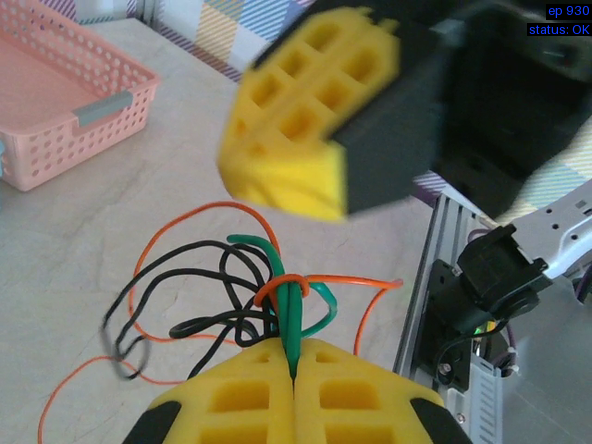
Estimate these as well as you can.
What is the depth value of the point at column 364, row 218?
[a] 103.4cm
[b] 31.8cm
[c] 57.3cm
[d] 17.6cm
c
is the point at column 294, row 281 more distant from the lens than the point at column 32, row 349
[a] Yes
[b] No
b
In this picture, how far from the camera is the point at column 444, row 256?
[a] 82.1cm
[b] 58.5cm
b
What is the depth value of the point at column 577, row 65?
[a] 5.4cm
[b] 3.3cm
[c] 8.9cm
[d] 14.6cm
c
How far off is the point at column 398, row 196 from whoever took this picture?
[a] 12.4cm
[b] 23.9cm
a
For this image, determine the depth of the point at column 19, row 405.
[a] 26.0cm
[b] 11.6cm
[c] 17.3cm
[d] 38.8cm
a
